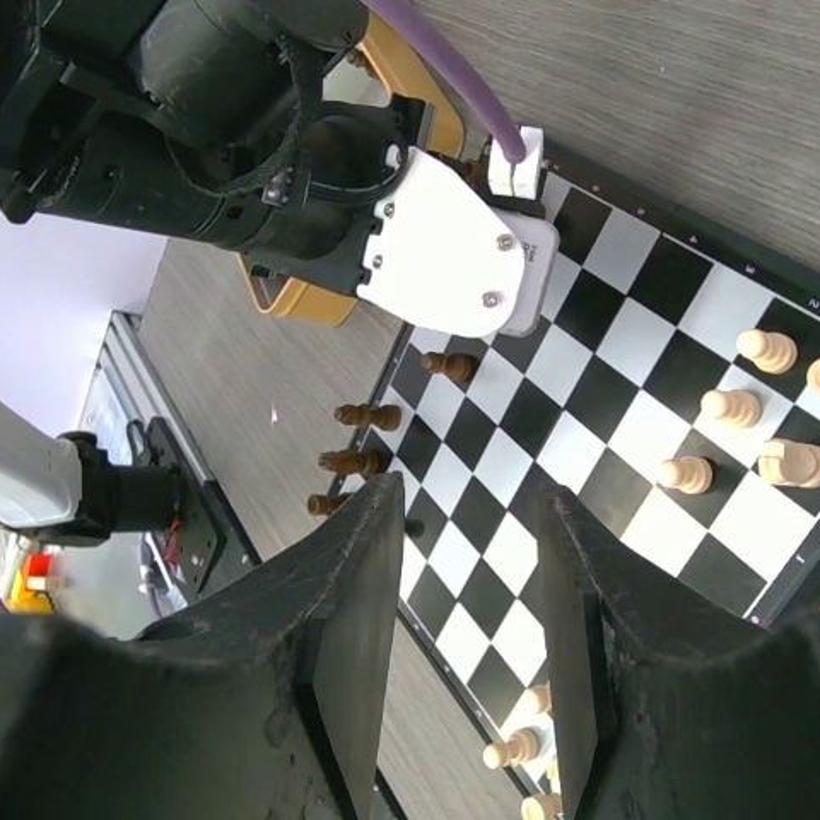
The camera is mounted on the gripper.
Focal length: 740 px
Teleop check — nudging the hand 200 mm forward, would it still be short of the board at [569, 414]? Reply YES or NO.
NO.
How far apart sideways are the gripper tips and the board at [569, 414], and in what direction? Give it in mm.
Right 47 mm.
